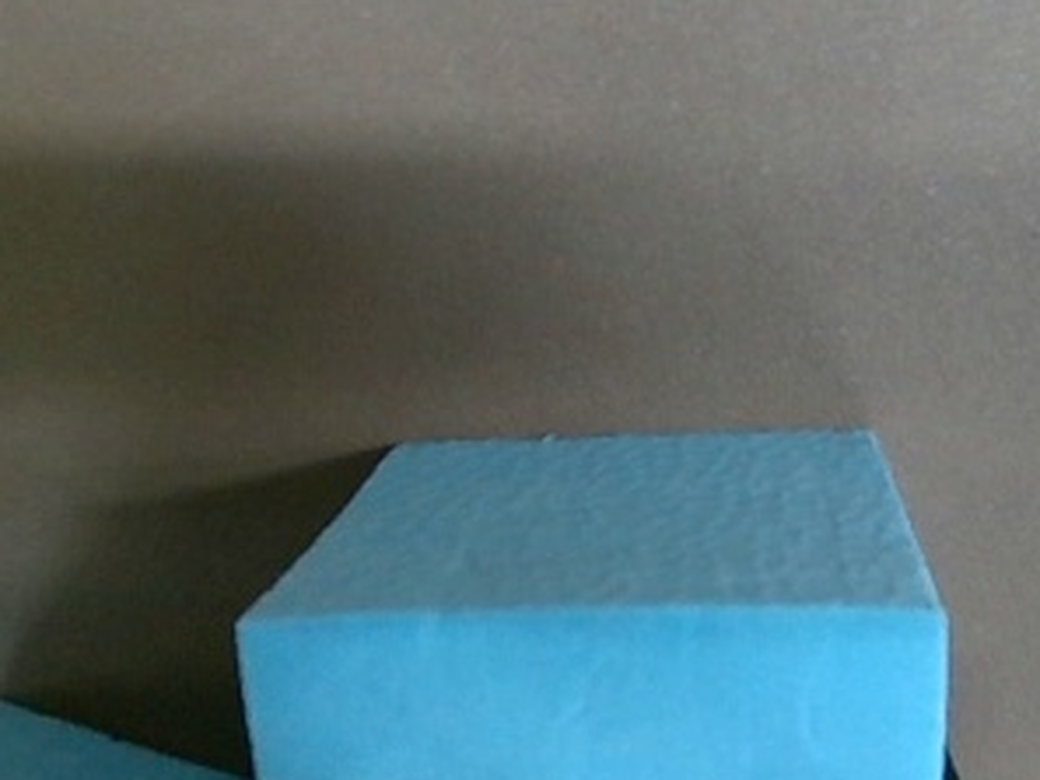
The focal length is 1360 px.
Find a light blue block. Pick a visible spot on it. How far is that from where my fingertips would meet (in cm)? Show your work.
Where the fingertips would meet: pixel (633, 739), depth ~ 16.4 cm
Light blue block: pixel (600, 697), depth ~ 10.6 cm
Forward = object depth - fingertip depth = 10.6 - 16.4 = -5.8 cm
Right of the fingertips ~ 0.1 cm
Down from the fingertips ~ -2.4 cm
Distance = sqrt(forward**2 + right**2 + down**2) = sqrt((-5.8)**2 + 0.1**2 + (-2.4)**2) = 6.3 cm
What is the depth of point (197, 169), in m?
0.16
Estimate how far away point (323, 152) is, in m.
0.16
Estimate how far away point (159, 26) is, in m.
0.16
